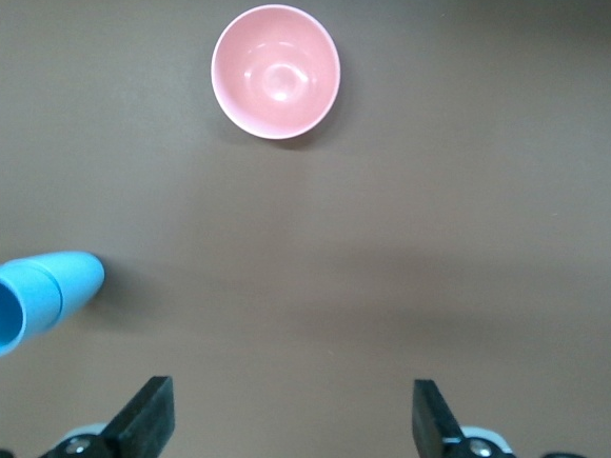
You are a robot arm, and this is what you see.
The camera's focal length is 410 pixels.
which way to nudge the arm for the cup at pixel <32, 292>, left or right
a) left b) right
a) left
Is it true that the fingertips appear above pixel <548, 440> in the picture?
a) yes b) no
a) yes
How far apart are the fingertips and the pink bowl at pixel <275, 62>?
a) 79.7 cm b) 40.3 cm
b) 40.3 cm
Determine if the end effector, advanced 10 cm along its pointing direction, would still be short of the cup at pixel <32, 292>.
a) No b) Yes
b) Yes
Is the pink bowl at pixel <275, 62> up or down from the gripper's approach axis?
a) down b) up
b) up
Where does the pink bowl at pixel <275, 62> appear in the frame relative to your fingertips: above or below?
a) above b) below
a) above
